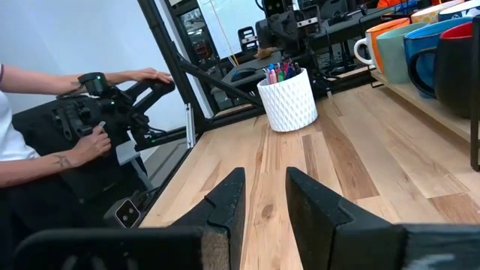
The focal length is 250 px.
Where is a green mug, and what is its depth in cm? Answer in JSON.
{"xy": [388, 40], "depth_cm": 46.7}
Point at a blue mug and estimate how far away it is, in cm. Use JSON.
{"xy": [422, 38], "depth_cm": 35.8}
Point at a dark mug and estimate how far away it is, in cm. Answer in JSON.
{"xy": [452, 52], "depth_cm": 28.9}
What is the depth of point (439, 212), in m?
0.263
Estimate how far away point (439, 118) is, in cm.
35.2
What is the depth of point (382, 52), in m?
0.492
